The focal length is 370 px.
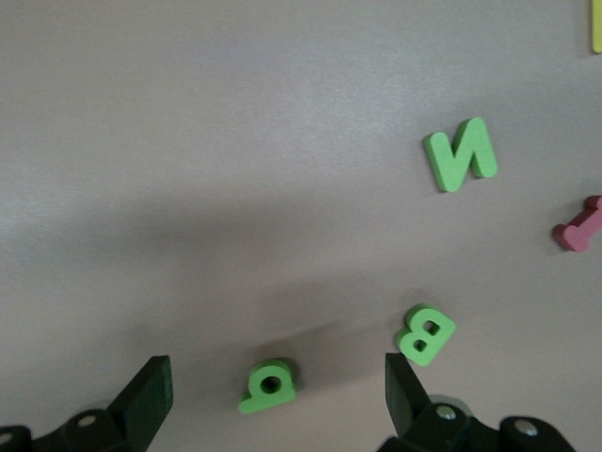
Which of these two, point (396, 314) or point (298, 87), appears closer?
point (298, 87)

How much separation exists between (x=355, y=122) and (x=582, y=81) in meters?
0.122

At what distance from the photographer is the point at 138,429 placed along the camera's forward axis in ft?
0.389

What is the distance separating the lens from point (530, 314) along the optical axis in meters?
0.209

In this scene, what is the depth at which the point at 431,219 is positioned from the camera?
196mm

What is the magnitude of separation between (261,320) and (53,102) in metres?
0.151

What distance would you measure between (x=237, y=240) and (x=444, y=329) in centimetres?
12.2

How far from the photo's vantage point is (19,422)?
0.200 meters

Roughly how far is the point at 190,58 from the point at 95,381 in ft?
0.586

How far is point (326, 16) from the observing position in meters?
0.176

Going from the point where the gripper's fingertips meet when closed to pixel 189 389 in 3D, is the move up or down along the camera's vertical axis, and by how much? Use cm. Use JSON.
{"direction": "down", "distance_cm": 3.1}

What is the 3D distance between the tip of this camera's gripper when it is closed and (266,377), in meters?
0.048

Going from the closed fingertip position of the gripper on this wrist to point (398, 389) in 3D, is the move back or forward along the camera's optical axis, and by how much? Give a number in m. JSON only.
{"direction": "back", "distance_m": 0.036}

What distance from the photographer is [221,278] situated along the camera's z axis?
19.4 cm

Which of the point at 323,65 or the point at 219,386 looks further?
the point at 219,386

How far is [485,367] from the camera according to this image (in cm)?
21.3

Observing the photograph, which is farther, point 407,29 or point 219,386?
point 219,386

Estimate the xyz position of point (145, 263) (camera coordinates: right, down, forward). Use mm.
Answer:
(-82, 19, 190)

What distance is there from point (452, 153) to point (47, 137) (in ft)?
0.663

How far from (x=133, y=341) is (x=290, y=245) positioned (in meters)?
0.100

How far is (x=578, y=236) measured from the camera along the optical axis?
195 millimetres

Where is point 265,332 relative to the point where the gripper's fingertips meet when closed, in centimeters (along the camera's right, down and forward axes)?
(-1.0, -0.2, 3.7)

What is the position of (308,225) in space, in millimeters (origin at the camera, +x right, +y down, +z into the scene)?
(3, -1, 192)

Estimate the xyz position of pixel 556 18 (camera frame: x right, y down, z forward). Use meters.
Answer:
(0.129, -0.106, 0.183)

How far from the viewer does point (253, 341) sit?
0.201 metres
